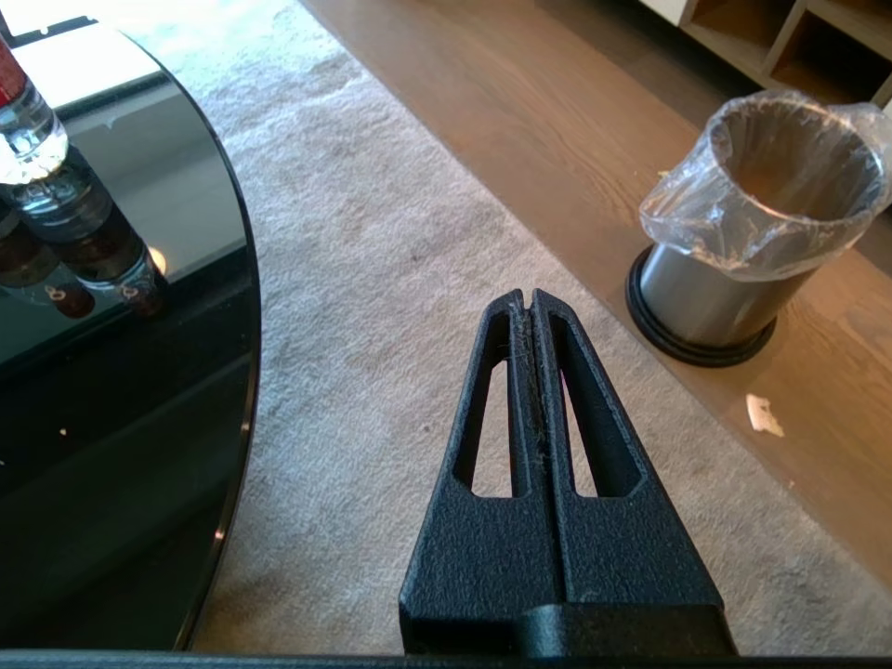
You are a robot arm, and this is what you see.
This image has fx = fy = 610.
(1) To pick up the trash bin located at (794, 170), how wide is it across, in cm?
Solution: 18.1 cm
